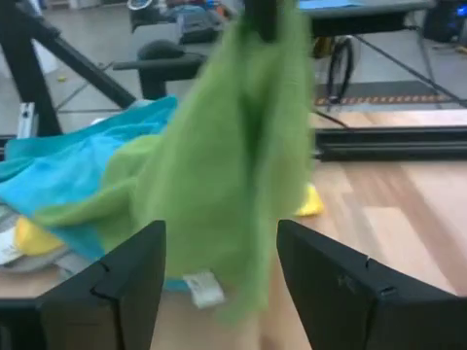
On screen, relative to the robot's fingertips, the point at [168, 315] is lower.
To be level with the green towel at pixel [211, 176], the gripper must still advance 7.3 cm.
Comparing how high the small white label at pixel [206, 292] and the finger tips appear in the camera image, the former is lower.
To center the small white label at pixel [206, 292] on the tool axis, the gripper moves 0.0 cm to the left and 9.7 cm down.
